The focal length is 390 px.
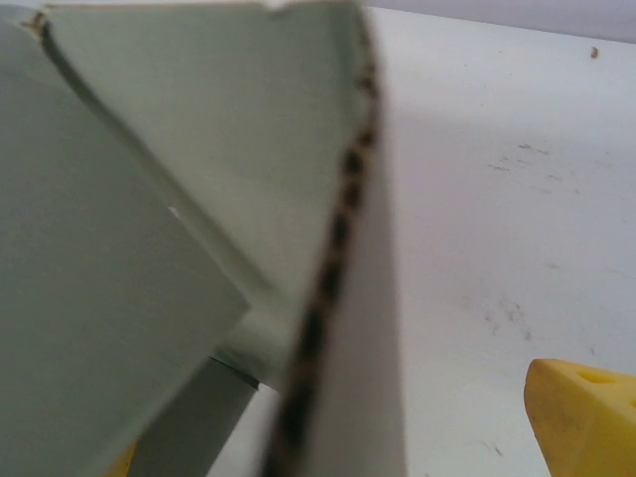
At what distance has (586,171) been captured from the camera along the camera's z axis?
0.920 ft

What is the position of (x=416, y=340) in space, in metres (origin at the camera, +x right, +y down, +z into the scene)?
(0.061, 0.065, 0.244)

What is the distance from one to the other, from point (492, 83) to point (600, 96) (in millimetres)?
83

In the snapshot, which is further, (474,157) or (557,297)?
(474,157)

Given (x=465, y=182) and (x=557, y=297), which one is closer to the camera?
(x=557, y=297)

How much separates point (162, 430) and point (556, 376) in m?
0.220

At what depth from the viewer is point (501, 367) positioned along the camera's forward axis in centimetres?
22.9

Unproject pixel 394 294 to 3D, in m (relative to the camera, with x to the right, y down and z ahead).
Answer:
(0.050, 0.038, 0.260)

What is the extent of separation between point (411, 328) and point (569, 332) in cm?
9.4

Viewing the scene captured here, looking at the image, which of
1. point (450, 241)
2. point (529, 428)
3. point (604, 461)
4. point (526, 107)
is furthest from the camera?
point (526, 107)

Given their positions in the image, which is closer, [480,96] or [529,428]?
[529,428]

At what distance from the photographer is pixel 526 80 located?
1.077ft

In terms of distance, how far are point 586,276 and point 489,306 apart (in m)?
0.065

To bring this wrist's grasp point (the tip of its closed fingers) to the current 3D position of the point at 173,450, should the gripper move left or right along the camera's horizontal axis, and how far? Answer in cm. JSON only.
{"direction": "left", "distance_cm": 8.6}

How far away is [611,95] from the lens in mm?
307

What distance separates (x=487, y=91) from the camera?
0.329 m

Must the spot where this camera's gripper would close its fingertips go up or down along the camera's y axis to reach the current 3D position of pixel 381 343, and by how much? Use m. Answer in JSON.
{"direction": "down", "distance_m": 0.031}

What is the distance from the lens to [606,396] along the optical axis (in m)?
0.070

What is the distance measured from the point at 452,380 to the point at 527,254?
0.099 meters

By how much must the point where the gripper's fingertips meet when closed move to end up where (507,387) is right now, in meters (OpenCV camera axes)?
(0.108, 0.051, 0.130)

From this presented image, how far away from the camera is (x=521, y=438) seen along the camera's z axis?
8.32 inches

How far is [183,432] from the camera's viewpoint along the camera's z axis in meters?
0.227

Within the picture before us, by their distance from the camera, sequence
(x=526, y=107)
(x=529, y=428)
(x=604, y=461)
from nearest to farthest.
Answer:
(x=604, y=461)
(x=529, y=428)
(x=526, y=107)

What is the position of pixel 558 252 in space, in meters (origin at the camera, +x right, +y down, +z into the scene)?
(0.159, 0.010, 0.256)

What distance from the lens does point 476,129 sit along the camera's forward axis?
31.3 centimetres

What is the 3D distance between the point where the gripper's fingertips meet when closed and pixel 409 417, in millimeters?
157

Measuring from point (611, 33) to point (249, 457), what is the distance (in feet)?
1.433
